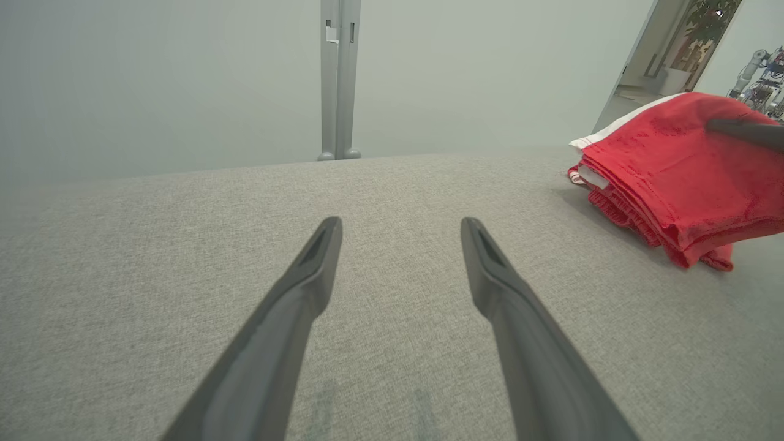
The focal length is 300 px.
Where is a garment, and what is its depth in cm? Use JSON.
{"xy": [693, 192], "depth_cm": 26.8}
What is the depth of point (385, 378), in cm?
15.5
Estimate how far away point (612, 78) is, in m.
1.00
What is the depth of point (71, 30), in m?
0.40
